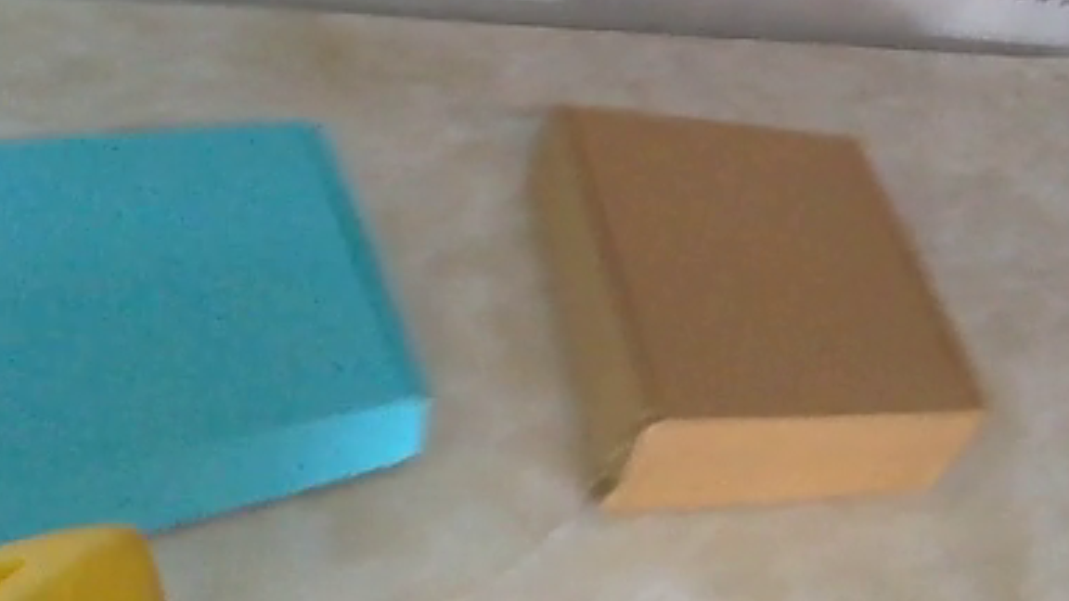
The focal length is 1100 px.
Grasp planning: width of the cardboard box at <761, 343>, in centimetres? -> 15.5 centimetres
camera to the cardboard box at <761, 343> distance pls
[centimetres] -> 40.3 centimetres
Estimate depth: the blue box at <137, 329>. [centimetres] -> 33.2 centimetres
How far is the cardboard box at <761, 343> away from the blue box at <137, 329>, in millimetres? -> 207 millimetres
